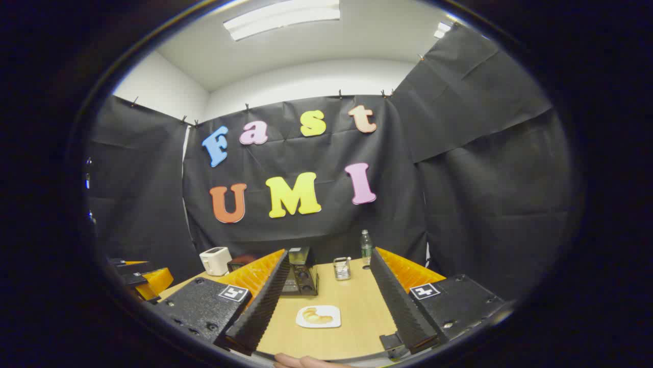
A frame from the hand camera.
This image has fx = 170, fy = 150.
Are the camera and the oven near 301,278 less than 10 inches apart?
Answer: no
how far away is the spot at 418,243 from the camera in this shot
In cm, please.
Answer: 97.4 centimeters from the camera.
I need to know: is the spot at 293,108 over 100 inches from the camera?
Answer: no
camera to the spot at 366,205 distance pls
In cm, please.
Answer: It's 104.0 centimeters away.
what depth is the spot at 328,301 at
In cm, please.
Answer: I'd say 47.5 centimeters.
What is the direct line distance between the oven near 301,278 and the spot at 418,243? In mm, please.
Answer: Around 887 millimeters, point to point.
